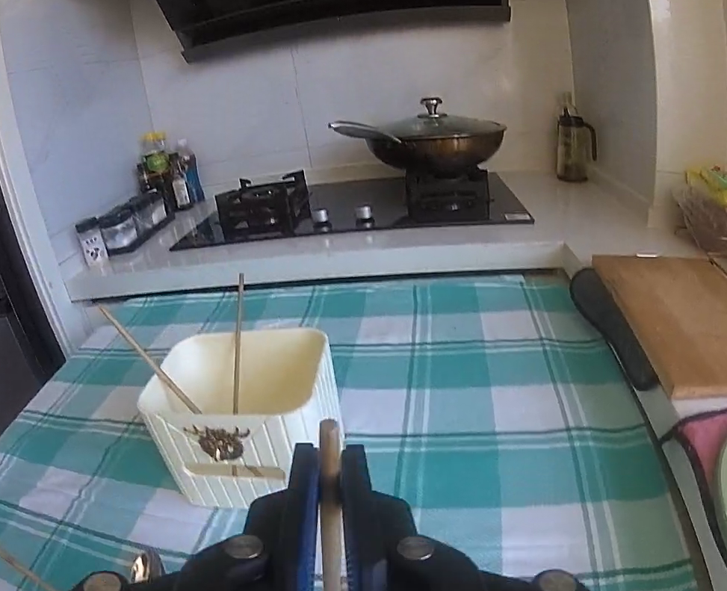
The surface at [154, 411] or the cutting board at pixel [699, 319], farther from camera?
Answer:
the cutting board at pixel [699, 319]
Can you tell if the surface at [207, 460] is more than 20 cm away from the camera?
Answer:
yes
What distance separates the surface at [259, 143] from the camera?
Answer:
1296 mm
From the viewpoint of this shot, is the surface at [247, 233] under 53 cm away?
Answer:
no
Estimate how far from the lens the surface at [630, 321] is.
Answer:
485 mm
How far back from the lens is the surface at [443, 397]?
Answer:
519 mm
